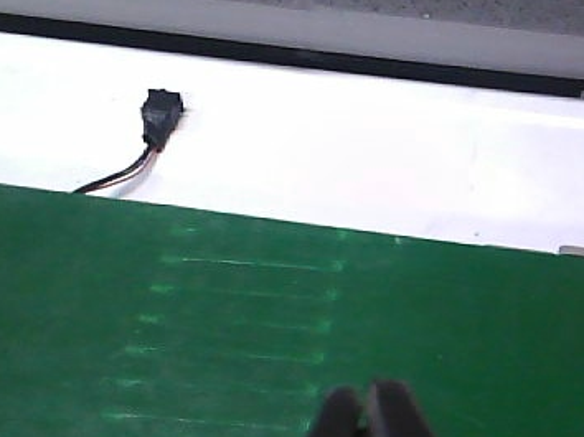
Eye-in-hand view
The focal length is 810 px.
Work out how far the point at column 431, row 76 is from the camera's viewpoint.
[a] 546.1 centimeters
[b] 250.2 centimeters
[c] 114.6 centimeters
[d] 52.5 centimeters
[d]

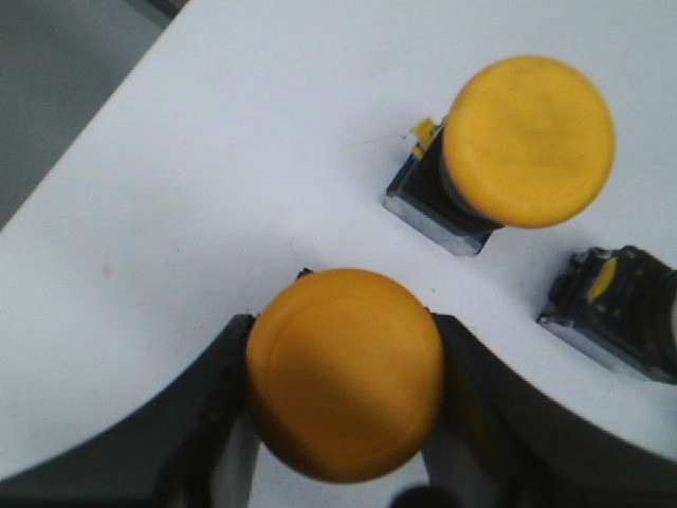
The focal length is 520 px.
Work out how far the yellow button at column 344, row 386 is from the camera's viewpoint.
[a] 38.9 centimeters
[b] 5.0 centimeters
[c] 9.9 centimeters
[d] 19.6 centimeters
[c]

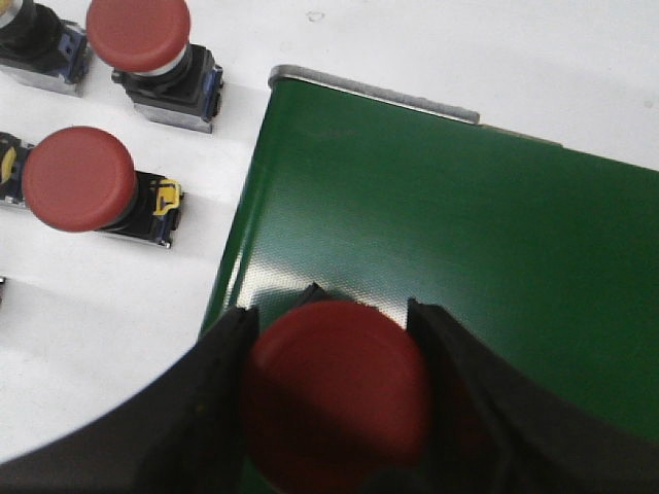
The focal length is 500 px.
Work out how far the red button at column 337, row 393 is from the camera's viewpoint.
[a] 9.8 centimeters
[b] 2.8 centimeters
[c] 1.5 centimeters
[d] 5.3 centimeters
[a]

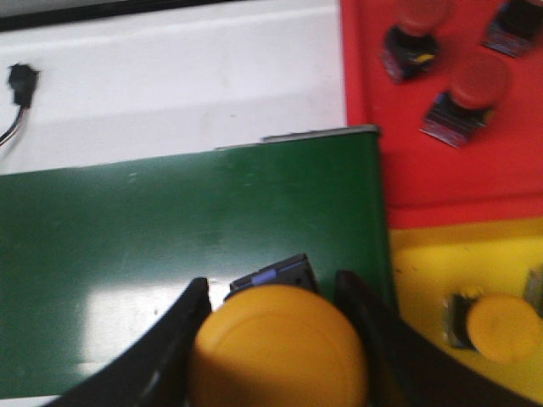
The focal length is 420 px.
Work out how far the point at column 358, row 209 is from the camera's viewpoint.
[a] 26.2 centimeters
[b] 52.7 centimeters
[a]

